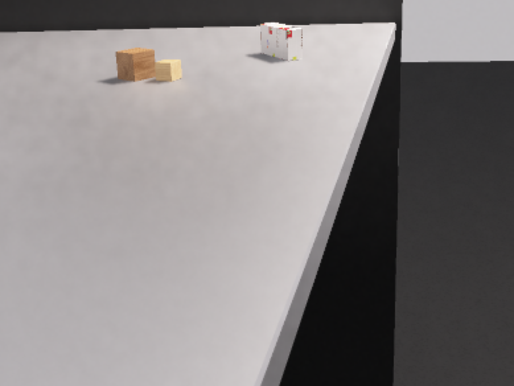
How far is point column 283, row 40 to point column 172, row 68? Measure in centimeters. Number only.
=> 18.6
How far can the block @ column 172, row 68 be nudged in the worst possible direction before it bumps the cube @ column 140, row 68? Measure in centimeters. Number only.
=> 1.6
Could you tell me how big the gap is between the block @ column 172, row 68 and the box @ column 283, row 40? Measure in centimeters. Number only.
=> 16.5
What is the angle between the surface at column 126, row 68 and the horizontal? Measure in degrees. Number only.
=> 90
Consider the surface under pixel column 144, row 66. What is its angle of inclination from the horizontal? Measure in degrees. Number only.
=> 90
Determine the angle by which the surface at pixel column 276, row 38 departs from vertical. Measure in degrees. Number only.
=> 0
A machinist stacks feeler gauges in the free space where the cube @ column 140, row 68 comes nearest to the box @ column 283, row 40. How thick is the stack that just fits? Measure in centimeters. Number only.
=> 18.9
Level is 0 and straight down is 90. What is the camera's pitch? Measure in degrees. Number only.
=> 20
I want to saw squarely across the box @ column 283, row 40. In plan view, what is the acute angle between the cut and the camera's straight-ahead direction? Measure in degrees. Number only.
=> 64
